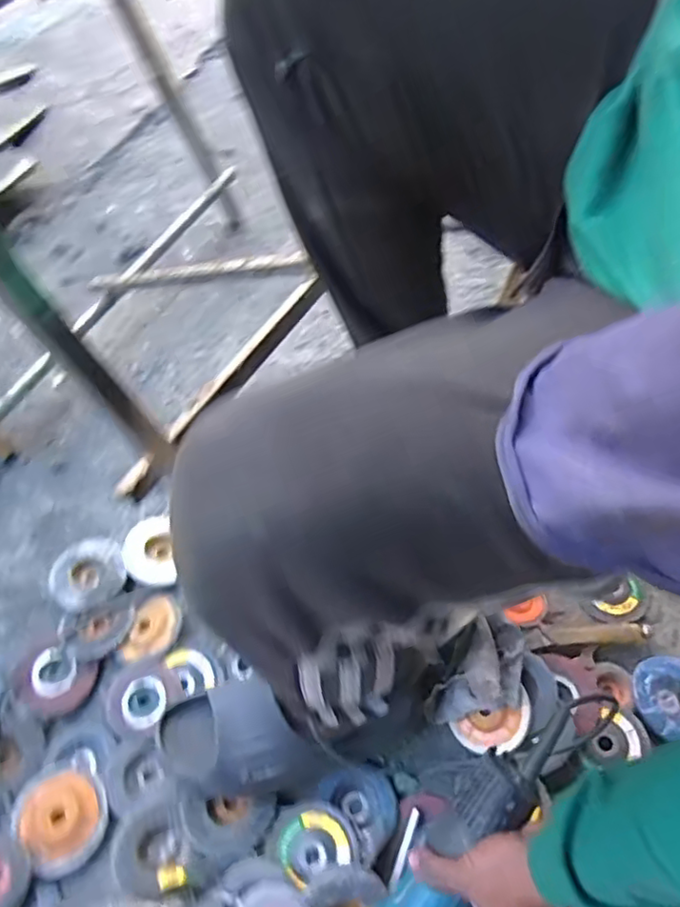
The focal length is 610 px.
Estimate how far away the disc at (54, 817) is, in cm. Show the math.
Endpoints: (60, 769), (60, 878)
True size ≈ 11.6 cm
Size in pixels = 878 - 769 = 109 px
Distance from the camera = focal length * true size / size in pixels = 610 * 11.6 / 109 = 64.9 cm
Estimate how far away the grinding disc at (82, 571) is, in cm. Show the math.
Endpoints: (48, 576), (127, 576)
True size ≈ 10.5 cm
Size in pixels = 127 - 48 = 79 px
Distance from the camera = focal length * true size / size in pixels = 610 * 10.5 / 79 = 81.1 cm
